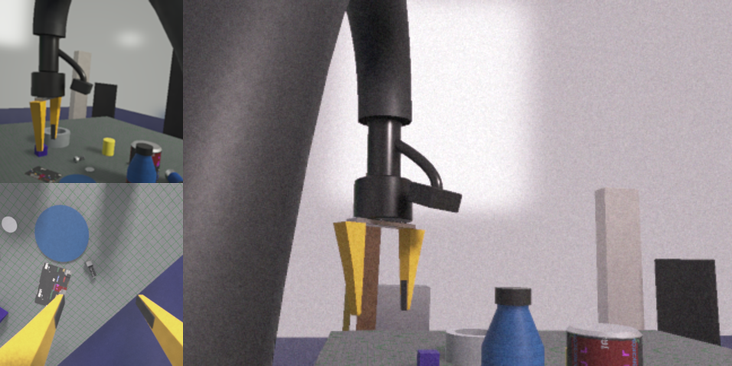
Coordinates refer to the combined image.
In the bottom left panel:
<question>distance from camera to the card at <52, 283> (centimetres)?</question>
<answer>24.1</answer>
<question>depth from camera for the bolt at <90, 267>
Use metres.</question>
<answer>0.223</answer>
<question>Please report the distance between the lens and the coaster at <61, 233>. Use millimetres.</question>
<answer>214</answer>
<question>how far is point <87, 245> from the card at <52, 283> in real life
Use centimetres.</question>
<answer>9.9</answer>
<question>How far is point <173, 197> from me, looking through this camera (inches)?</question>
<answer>8.1</answer>
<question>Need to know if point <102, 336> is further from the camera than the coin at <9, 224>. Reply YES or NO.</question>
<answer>YES.</answer>
